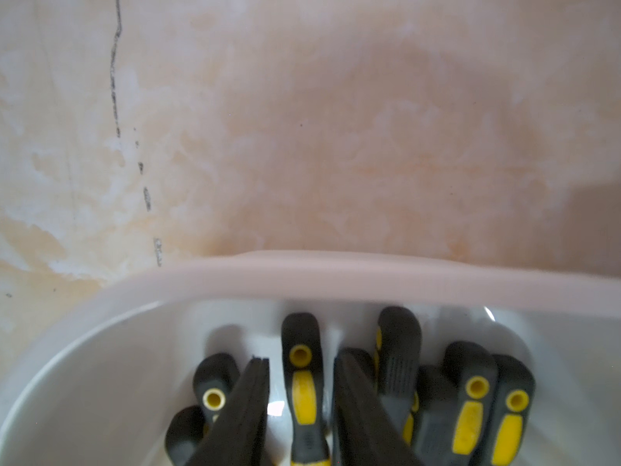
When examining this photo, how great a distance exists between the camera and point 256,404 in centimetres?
8.0

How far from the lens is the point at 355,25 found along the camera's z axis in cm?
10.0

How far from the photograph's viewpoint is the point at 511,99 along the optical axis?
0.106 meters

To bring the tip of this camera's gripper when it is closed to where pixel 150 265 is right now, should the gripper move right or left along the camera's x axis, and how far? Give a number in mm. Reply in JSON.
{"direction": "left", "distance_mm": 63}

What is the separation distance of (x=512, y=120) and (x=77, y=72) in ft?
0.562

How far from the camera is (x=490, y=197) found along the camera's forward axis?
4.35 inches

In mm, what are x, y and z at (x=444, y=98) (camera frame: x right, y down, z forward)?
(52, -49, 105)

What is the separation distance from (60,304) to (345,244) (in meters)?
0.123

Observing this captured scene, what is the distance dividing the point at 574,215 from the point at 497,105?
2.12 inches

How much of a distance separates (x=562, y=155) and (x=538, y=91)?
0.026 metres

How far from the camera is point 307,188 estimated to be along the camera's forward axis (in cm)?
10.6

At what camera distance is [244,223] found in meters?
0.106

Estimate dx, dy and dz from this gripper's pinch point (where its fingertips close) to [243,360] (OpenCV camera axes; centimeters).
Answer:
(-2.4, 0.1, 1.4)

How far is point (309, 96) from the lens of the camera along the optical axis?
0.334 ft

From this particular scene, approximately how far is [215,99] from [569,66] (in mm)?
139

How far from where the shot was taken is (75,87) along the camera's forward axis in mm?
96

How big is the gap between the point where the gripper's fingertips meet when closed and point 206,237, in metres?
0.062

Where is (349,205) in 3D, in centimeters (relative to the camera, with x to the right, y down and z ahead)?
(1.6, -1.0, 10.8)

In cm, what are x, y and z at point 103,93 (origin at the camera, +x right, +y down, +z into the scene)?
(-8.1, -5.1, 9.7)

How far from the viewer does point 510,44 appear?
104 millimetres

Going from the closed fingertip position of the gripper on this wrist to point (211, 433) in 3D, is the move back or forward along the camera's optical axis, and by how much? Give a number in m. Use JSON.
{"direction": "back", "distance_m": 0.028}

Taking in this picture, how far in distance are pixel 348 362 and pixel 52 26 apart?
161 millimetres
